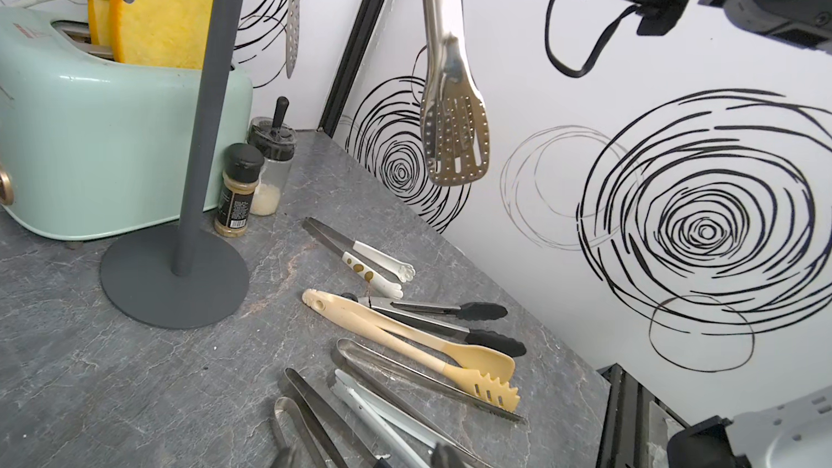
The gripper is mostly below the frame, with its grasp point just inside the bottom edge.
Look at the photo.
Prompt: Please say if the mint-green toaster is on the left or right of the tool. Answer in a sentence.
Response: The answer is left.

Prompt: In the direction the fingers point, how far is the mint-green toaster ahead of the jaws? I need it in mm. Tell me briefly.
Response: Still 246 mm.

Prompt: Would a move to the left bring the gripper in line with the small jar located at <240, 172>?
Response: yes

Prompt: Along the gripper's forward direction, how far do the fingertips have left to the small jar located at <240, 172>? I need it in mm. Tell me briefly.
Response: About 338 mm along the axis.

